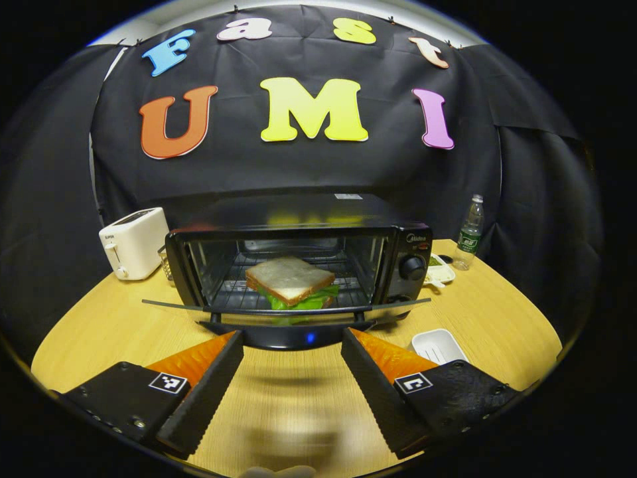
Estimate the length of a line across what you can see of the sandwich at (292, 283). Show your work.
Real size: about 14.1 cm
Edge pixels: (246, 283), (332, 283)
Apparent size = 332 - 246 = 86 px
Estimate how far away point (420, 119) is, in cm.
51.0
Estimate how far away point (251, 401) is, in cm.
18.6
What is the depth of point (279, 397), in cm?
19.5
